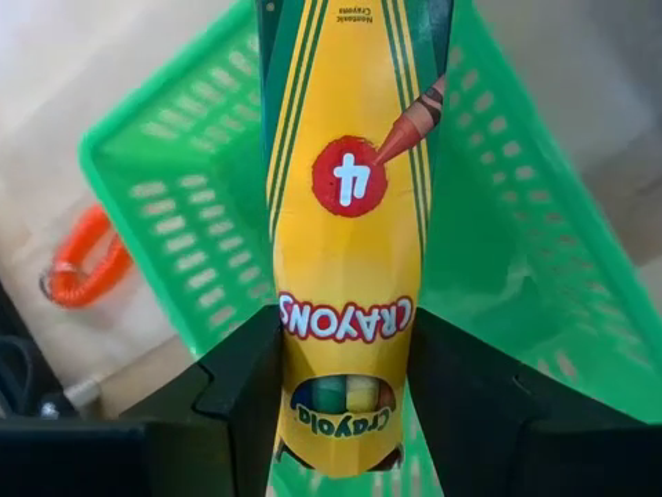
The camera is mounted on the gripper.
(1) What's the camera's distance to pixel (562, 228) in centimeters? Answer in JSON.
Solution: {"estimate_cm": 11.8}
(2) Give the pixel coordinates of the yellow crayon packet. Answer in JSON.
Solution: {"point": [344, 249]}
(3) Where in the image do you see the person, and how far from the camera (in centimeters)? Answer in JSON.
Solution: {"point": null, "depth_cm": null}
